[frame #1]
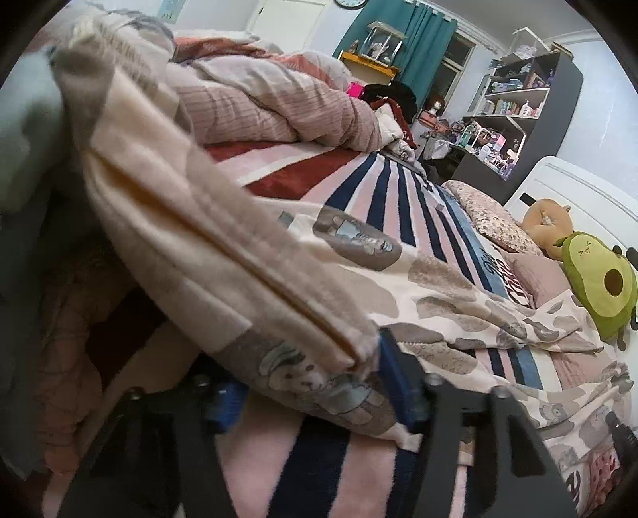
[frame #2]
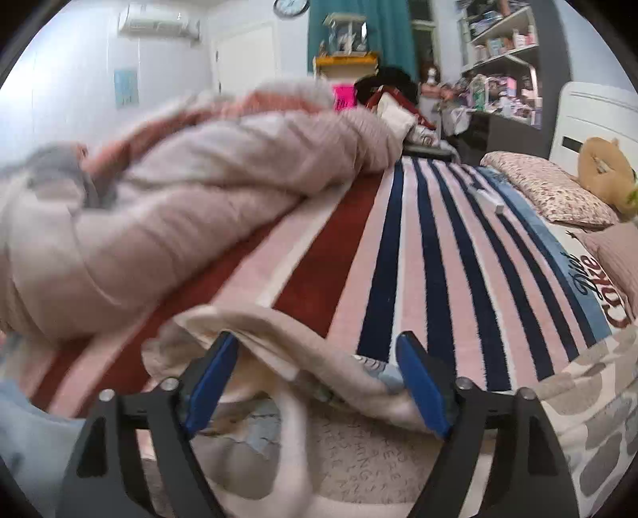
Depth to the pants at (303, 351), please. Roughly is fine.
12cm.

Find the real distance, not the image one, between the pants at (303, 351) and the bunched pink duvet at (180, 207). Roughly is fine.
28cm.

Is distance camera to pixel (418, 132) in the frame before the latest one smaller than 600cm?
Yes.

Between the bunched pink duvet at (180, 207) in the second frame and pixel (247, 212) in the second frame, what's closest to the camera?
The bunched pink duvet at (180, 207) in the second frame.

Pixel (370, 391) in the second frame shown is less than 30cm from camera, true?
Yes.

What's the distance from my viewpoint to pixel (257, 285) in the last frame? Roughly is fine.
31cm.

